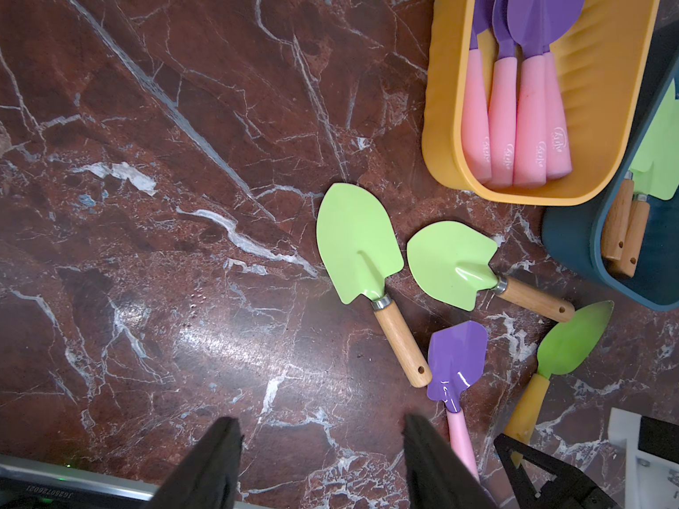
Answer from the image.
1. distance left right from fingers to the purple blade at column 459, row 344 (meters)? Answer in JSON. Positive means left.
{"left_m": -0.142}
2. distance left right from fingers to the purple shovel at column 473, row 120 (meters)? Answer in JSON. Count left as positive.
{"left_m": -0.130}
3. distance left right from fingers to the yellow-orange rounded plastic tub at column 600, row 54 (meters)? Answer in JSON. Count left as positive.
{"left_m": -0.240}
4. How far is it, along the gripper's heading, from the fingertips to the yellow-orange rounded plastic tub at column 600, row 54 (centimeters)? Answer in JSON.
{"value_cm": 24.0}
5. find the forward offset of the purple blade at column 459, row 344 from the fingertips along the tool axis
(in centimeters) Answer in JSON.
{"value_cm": 17.4}
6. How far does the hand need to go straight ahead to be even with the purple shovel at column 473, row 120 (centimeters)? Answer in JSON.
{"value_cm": 21.2}
